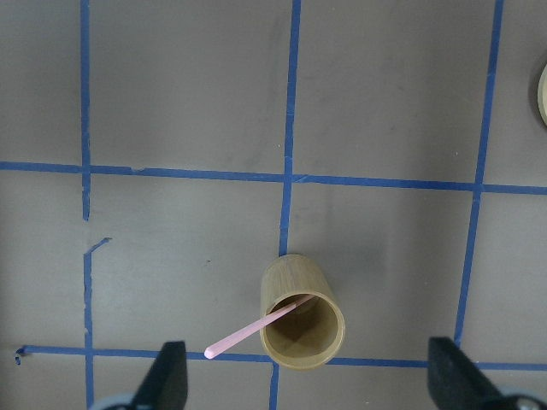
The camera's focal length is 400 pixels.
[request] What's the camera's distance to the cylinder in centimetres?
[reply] 43.7 cm.
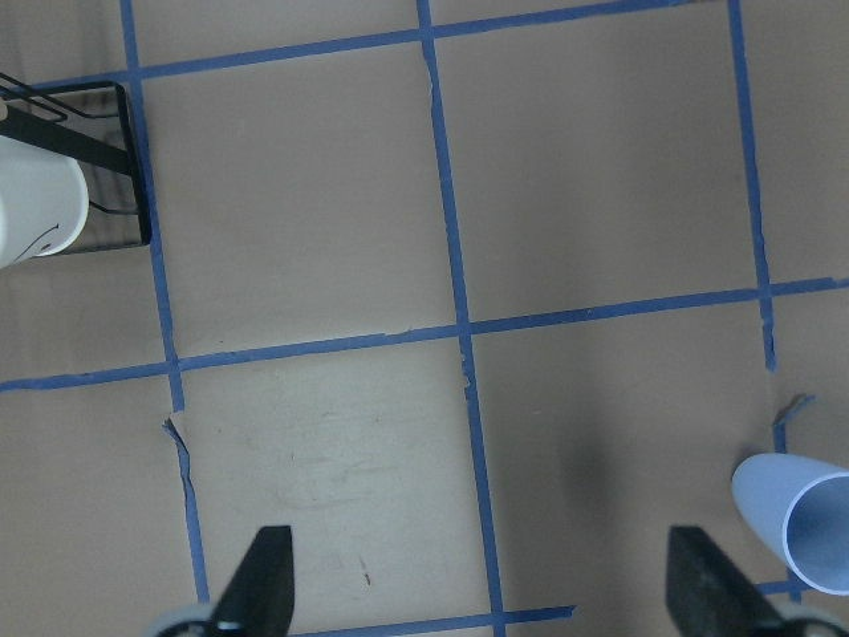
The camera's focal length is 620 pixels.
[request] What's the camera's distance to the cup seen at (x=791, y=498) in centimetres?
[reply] 40.0 cm.
